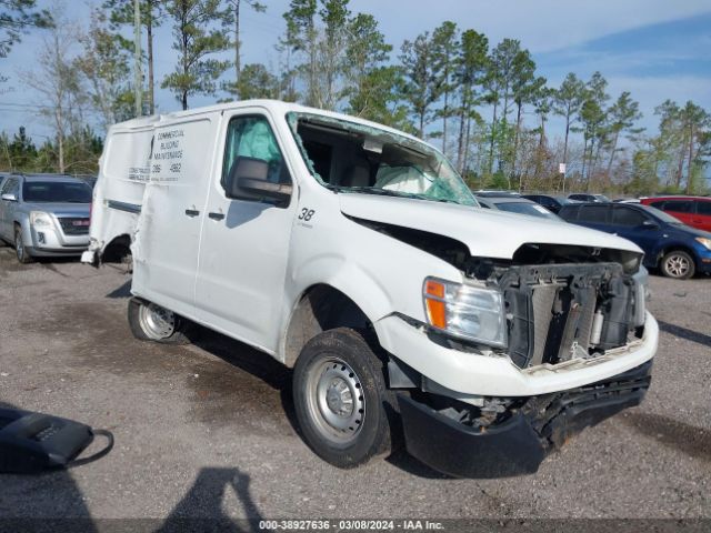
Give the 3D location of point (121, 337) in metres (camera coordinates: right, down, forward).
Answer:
(-2.59, 0.78, 6.27)

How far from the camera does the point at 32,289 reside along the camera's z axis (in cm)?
886

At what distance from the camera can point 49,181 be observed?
12.1m

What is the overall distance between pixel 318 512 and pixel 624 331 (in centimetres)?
208

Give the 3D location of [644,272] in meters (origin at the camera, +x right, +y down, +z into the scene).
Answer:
(2.42, 0.05, 4.74)

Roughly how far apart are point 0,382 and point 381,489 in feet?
11.4

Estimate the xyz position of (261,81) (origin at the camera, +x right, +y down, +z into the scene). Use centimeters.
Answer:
(-547, -1077, 3297)

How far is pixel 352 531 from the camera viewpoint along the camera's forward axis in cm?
290

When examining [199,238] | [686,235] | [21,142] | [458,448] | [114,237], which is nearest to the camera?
[458,448]

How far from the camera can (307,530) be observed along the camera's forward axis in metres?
2.90

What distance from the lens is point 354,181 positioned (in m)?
4.84

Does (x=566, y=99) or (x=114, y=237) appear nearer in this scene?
(x=114, y=237)

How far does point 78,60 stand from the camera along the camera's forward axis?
30.7 metres

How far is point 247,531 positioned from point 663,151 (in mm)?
59661

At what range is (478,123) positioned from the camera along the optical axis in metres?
47.2

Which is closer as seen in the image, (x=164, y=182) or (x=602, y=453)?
(x=602, y=453)

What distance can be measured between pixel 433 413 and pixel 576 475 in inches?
56.7

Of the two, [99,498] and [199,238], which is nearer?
[99,498]

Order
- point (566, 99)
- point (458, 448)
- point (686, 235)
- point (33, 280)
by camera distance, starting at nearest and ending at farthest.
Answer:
point (458, 448) < point (33, 280) < point (686, 235) < point (566, 99)

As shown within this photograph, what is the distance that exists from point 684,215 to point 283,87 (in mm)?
22253

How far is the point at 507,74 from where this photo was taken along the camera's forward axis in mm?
49125

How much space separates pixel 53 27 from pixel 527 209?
26435mm

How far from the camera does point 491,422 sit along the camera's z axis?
2.78 m
